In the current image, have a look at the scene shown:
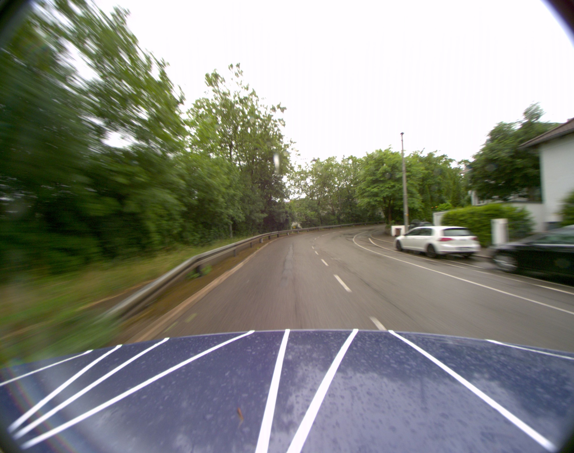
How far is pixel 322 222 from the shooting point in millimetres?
45708

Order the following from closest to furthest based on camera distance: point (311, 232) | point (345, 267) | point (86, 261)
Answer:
point (86, 261), point (345, 267), point (311, 232)

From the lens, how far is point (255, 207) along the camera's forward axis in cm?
2112

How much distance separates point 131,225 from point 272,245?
11.0 metres

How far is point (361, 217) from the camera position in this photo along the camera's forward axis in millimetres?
50970

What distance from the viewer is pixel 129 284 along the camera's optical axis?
516cm

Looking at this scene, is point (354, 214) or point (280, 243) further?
point (354, 214)

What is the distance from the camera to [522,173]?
18.2 m

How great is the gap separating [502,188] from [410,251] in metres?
21.2

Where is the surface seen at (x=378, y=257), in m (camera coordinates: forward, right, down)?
(10.53, 4.70, 1.52)

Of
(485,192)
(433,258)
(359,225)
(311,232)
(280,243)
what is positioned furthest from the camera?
(359,225)

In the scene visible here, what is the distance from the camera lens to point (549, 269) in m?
4.98

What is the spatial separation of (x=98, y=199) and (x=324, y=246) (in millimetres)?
13668

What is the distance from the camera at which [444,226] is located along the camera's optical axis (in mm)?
13747

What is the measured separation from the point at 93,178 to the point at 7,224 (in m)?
1.84

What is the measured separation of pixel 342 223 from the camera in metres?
48.9

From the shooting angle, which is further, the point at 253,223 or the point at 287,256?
the point at 253,223

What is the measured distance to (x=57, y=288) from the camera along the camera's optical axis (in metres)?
5.15

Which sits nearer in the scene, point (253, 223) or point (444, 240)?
point (444, 240)

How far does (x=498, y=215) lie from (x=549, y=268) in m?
7.14

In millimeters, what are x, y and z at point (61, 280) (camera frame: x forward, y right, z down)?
(5367, -6024, 1388)

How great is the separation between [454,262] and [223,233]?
1544cm

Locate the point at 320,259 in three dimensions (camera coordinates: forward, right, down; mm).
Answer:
(10327, 1659, 1573)
